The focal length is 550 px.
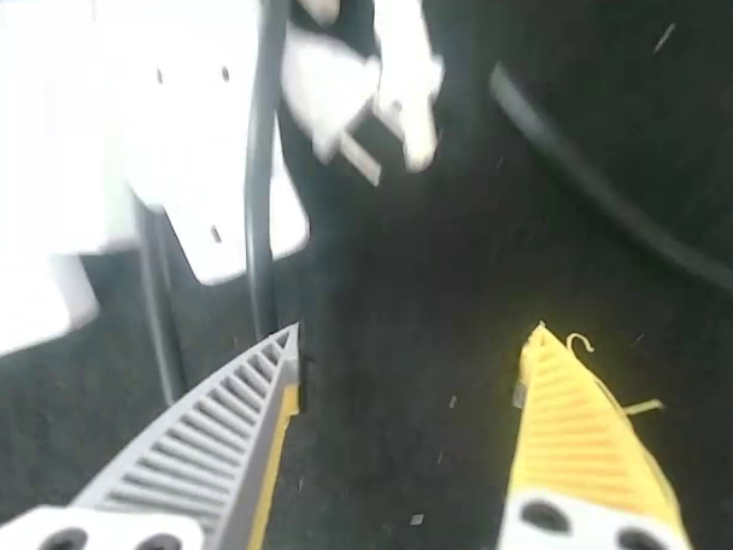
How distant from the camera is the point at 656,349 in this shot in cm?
16.9

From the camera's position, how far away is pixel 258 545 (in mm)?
90

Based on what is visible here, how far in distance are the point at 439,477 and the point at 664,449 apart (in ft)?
0.236

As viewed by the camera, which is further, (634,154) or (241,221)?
(634,154)

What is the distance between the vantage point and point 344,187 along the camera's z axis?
0.153 m

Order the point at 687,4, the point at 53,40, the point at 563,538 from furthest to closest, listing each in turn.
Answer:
the point at 687,4 > the point at 53,40 > the point at 563,538

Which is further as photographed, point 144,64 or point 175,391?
point 175,391

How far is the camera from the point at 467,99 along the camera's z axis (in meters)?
0.150

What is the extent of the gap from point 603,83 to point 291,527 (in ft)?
0.523

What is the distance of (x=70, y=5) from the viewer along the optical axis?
116mm

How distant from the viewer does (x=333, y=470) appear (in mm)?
169

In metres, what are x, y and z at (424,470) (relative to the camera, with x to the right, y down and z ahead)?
(0.018, 0.060, 0.171)

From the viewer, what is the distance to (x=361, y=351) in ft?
0.533

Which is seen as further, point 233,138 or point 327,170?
point 327,170

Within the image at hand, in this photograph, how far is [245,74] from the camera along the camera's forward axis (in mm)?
123

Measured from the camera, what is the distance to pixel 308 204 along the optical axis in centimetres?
15.3

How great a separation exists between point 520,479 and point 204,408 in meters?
0.055

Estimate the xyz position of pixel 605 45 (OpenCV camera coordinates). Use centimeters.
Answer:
(6.5, -6.3, 15.0)

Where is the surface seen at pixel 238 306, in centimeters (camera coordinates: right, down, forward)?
(-3.7, 0.9, 15.7)

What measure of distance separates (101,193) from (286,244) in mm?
43

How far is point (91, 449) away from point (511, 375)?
127mm

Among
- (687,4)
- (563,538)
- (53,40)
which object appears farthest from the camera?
(687,4)

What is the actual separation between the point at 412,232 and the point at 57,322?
0.095 m
